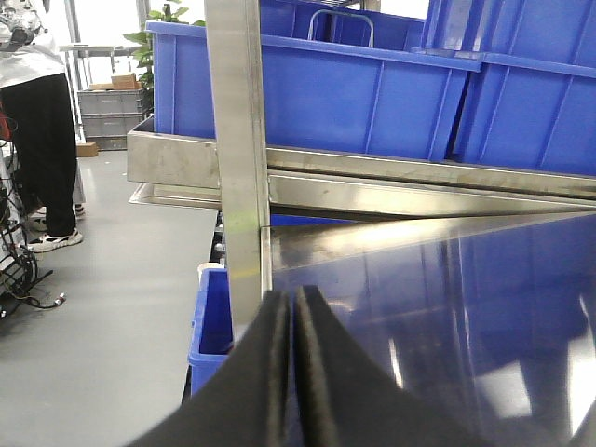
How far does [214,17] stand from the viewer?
1.755 feet

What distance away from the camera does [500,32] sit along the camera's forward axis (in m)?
0.660

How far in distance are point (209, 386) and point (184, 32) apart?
60.4 cm

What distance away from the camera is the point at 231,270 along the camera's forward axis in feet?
2.076

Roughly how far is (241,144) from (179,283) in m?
1.513

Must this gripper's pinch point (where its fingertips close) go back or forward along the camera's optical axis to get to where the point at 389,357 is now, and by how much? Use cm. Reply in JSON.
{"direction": "forward", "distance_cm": 23.8}

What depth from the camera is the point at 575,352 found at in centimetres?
35.7

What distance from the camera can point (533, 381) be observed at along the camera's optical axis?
328mm

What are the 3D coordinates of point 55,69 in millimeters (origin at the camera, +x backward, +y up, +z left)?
(-2020, 593, 1021)

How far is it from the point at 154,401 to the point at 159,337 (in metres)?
0.303

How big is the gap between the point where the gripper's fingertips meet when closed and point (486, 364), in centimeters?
28.6

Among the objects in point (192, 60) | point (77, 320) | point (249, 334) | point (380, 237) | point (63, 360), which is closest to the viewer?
point (249, 334)

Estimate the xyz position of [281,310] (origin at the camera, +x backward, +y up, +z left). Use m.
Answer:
(-0.102, -0.024, 0.002)

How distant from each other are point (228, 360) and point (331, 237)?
1.652 ft

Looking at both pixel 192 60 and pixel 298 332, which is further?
pixel 192 60

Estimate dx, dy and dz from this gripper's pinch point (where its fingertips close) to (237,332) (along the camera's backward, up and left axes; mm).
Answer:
(-540, -154, 75)

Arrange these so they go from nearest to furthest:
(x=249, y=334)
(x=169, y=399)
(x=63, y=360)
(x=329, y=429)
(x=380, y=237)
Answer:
(x=329, y=429)
(x=249, y=334)
(x=380, y=237)
(x=169, y=399)
(x=63, y=360)

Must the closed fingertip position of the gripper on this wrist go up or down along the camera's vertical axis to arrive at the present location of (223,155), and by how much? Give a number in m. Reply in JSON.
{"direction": "up", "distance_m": 0.094}

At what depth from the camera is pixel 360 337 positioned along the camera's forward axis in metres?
0.381

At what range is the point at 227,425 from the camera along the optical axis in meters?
0.063

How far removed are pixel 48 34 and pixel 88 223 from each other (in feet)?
3.461

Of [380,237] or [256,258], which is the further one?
[256,258]

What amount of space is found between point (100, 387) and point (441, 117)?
1.289m

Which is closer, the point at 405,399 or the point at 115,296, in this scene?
the point at 405,399

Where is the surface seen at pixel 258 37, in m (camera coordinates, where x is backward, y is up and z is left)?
(-0.551, 0.200, 0.037)

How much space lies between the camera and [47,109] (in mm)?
2074

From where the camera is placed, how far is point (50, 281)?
2019mm
